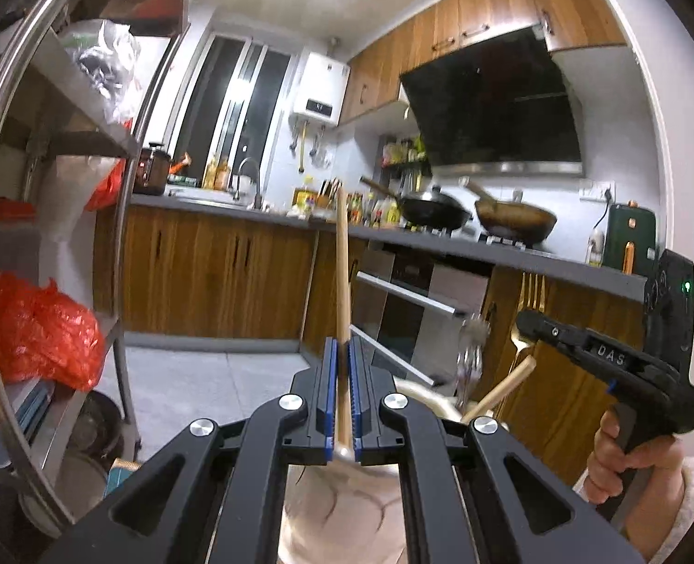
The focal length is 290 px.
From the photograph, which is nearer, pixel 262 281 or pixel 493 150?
pixel 493 150

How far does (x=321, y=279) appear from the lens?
146.3cm

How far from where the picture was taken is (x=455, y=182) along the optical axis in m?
1.412

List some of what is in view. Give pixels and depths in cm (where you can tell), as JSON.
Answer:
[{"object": "cooker", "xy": [151, 171], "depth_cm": 112.5}, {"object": "wooden chopstick", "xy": [342, 270]}, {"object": "pale ceramic jar", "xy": [343, 520], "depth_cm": 9.8}]

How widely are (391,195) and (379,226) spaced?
1.944 ft

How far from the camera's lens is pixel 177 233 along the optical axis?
117.7 cm

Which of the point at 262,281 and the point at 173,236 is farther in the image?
the point at 262,281

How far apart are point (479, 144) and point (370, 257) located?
772mm

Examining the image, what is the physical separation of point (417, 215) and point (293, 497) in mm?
1184

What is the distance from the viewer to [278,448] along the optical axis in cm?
6.2

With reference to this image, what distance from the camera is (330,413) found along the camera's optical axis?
0.250 ft

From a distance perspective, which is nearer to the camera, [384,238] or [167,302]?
[384,238]

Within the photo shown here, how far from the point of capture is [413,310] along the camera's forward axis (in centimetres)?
87.9

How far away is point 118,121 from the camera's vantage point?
0.285 metres

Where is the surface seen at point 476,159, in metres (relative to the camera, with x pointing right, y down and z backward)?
(0.636, -0.596, -1.204)

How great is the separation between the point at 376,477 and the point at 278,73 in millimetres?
2491

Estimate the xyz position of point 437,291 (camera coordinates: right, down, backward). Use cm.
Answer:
(26.2, 2.8, -79.8)

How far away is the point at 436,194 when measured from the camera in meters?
1.144
